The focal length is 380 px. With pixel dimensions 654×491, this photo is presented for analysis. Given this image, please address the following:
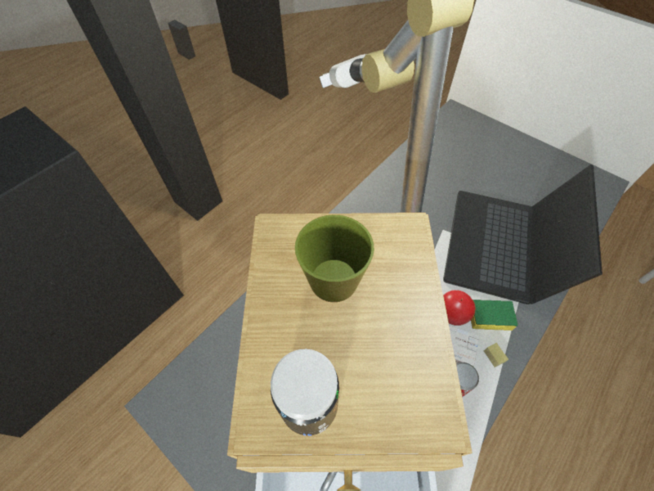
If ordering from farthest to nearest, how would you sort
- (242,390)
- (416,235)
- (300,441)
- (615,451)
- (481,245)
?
1. (615,451)
2. (481,245)
3. (416,235)
4. (242,390)
5. (300,441)

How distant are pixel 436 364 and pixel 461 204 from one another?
2.483 ft

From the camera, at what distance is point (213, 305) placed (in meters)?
1.761

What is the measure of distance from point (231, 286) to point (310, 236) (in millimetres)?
1427

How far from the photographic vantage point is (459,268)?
997mm

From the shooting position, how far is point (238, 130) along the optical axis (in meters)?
2.404

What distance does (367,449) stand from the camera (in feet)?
1.316

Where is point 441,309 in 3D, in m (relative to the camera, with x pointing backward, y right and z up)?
(-0.485, 0.144, -0.081)

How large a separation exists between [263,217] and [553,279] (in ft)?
2.348

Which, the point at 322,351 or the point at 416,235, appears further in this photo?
the point at 416,235

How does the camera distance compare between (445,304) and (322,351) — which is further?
(445,304)

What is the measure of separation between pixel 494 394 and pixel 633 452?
1.069 m

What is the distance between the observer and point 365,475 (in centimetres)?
56.8

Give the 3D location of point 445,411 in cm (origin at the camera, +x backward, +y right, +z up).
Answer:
(-42.1, 13.1, -18.2)

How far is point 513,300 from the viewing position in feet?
3.136

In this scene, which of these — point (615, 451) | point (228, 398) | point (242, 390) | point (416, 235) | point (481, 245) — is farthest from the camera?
point (615, 451)

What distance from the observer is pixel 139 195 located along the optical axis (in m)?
2.123

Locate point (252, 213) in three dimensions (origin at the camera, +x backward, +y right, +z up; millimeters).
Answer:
(-2047, -399, 168)

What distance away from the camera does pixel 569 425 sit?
4.858 ft

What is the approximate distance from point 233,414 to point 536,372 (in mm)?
1557

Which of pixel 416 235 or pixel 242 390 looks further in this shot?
pixel 416 235

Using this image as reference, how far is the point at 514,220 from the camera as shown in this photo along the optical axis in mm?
1080

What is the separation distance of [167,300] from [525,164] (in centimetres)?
151.3
